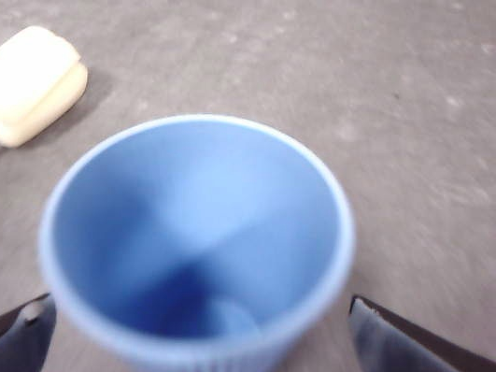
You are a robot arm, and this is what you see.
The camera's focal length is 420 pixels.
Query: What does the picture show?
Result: A blue cup seen from above on a grey surface, with a pale cream object at the upper left and gripper fingers at the lower edges.
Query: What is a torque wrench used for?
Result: Tightening bolts to a set torque
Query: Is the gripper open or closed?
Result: The gripper is open.
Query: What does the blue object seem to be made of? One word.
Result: Plastic
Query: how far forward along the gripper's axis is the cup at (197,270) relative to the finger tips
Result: Something like 4.7 cm.
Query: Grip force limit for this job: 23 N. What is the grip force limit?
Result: 23 N
